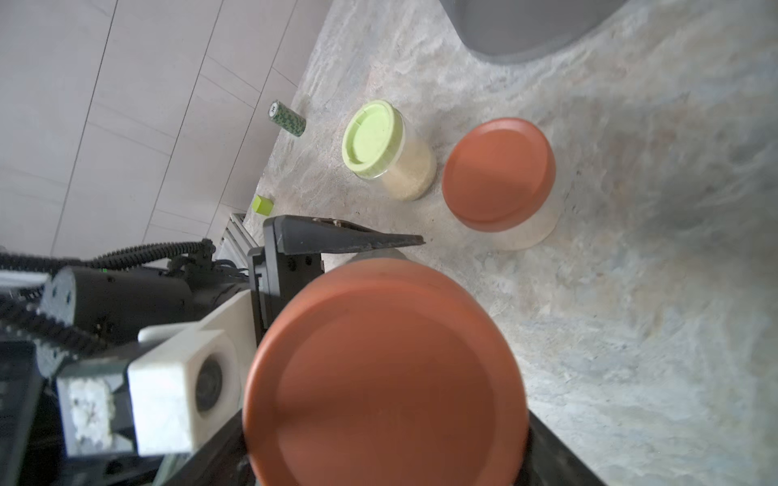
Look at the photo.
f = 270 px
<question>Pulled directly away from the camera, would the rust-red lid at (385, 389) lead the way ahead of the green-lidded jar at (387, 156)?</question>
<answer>no</answer>
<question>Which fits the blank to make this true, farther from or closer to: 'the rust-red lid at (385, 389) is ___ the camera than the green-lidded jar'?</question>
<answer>closer to</answer>
